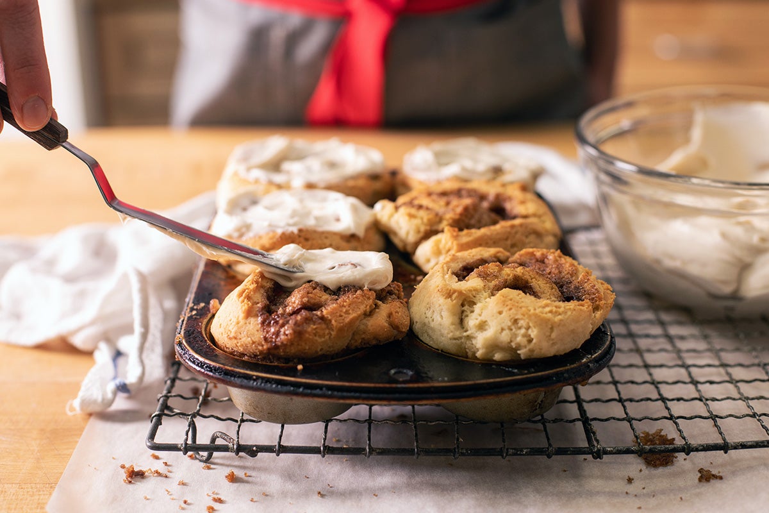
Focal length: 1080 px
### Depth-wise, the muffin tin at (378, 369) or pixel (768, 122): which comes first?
muffin tin at (378, 369)

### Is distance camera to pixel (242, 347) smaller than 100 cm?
Yes

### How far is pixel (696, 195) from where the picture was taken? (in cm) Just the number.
56.6

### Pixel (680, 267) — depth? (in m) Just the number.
0.582

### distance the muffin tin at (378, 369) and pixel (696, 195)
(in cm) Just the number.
21.0

